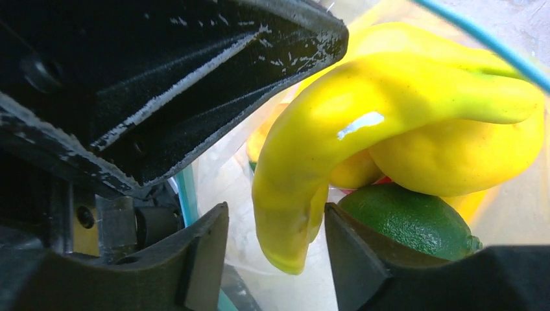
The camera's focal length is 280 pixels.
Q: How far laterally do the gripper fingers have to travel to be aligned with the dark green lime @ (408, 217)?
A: 6.7cm right, more or less.
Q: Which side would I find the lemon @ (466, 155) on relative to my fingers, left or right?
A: Right!
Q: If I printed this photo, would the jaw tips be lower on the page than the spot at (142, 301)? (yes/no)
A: No.
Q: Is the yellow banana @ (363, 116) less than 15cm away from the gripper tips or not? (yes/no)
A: yes
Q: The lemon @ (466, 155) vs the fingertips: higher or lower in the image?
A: In the image, the lemon @ (466, 155) appears higher than the fingertips.
